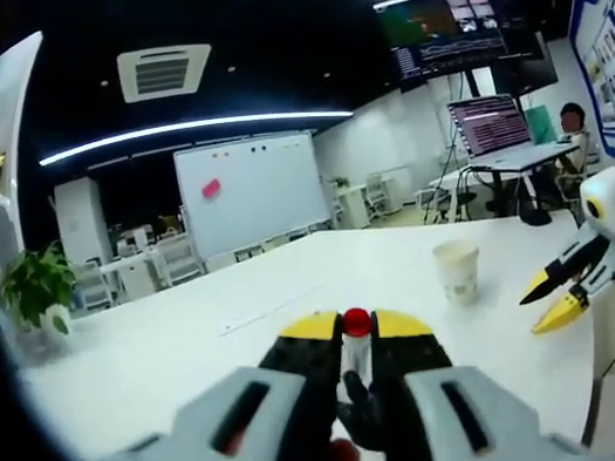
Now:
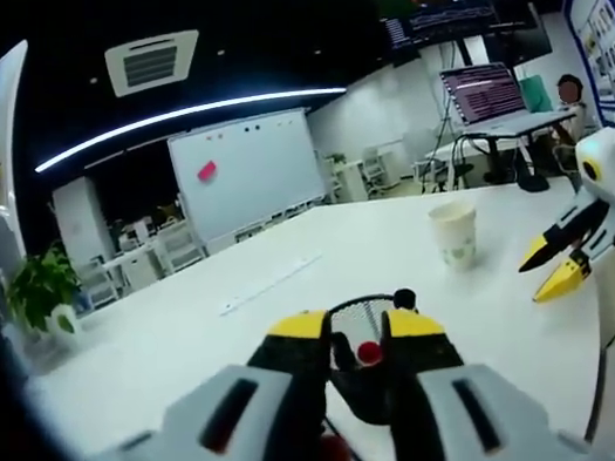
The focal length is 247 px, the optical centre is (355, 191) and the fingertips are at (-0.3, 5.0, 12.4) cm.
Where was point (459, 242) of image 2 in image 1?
[461, 279]
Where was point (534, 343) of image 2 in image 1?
[532, 373]
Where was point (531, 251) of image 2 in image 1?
[532, 285]
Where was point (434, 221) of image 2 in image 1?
[437, 258]
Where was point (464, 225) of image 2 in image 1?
[467, 263]
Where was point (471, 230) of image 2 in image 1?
[473, 267]
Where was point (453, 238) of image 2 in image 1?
[456, 275]
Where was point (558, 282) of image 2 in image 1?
[556, 315]
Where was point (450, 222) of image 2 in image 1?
[453, 260]
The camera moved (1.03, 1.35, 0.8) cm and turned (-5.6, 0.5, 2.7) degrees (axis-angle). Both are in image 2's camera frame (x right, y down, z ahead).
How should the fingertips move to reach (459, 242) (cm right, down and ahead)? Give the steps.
Match in image 1: (461, 279)
Lens distortion: too large to triangulate
Depth by eye ≈ 32.5 cm
Right of the camera ≈ 14.8 cm
Down from the camera ≈ 7.2 cm
Offset = (right, down, depth) − fingertips = (14.8, 7.2, 32.5) − (-0.3, 5.0, 12.4) = (15.1, 2.2, 20.1) cm
Is that point where the fingertips would close? no
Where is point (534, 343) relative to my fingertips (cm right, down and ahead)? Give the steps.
Match in image 1: (532, 373)
Lens distortion: too large to triangulate
Depth by eye ≈ 16.1 cm
Right of the camera ≈ 17.8 cm
Down from the camera ≈ 15.1 cm
Offset = (right, down, depth) − fingertips = (17.8, 15.1, 16.1) − (-0.3, 5.0, 12.4) = (18.1, 10.1, 3.7) cm
Is that point where the fingertips would close? no
